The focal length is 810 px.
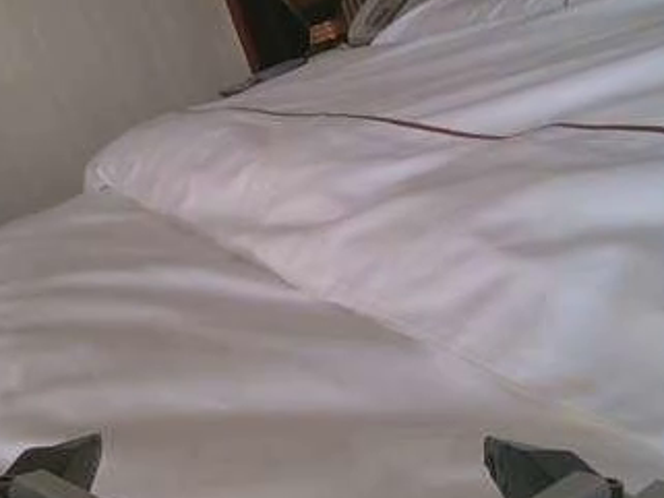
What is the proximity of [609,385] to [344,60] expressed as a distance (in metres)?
0.99

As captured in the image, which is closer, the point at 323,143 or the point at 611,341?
the point at 611,341

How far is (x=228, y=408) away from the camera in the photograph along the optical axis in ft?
1.51

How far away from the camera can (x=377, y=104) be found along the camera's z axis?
0.79 meters

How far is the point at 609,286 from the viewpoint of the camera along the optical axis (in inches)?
15.05

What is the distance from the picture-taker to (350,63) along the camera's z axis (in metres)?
1.21

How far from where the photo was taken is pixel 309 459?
1.271 feet

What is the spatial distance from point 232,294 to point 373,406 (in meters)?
0.24

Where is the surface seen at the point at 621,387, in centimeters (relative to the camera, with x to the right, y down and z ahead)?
(11.6, 5.6, 33.8)

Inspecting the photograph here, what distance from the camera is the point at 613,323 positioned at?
365 millimetres

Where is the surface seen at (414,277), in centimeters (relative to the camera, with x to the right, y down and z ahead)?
(4.8, 1.8, 49.1)

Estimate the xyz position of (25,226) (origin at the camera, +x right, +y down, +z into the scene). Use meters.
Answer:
(-0.498, -0.037, 1.282)

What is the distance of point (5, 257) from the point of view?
1.04 metres

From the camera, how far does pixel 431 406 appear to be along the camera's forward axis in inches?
15.82

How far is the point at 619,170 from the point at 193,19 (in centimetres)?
327.3

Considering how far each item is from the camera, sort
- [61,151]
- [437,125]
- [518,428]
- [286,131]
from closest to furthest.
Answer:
[518,428]
[437,125]
[286,131]
[61,151]

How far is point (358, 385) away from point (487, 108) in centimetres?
29.0

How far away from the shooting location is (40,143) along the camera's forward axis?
3264mm

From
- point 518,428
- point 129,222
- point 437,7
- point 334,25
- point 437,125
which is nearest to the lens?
point 518,428

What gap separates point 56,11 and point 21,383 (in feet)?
9.82

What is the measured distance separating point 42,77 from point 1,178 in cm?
44.8

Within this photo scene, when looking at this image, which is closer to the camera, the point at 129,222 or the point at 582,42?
the point at 582,42

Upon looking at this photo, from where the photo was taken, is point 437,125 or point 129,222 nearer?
point 437,125
